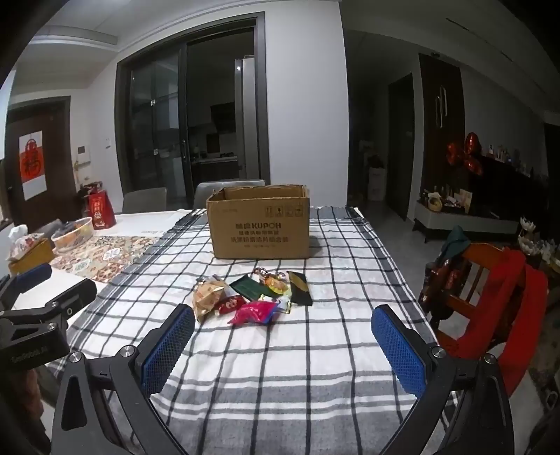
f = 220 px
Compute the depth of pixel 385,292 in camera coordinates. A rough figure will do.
It's 386 millimeters away.

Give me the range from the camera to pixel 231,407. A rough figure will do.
Close to 200 millimeters.

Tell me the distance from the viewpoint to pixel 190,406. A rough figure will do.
Pixel 190,406 sits about 194 millimeters away.

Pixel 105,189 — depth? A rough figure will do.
About 1726 millimeters.

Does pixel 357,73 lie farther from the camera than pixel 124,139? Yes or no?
Yes.

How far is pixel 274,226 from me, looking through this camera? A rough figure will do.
Pixel 274,226 sits about 477 millimeters away.

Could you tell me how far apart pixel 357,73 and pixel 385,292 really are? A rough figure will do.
Estimated: 3908 millimeters.

